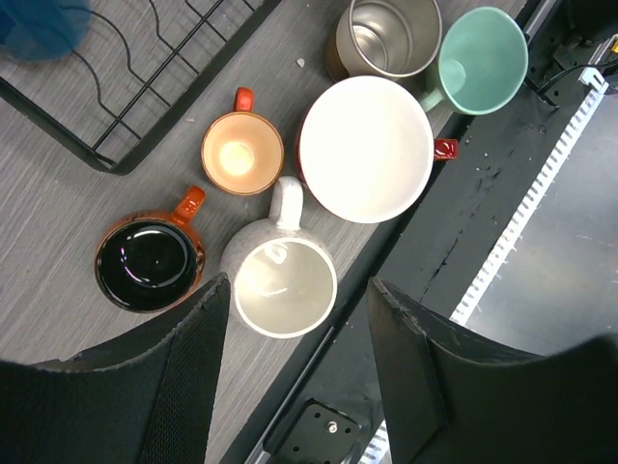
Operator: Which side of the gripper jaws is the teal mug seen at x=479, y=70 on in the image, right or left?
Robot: right
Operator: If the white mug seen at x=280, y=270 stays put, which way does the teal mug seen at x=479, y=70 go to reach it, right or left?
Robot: left
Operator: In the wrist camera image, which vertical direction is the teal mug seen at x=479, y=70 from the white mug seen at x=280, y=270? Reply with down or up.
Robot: up
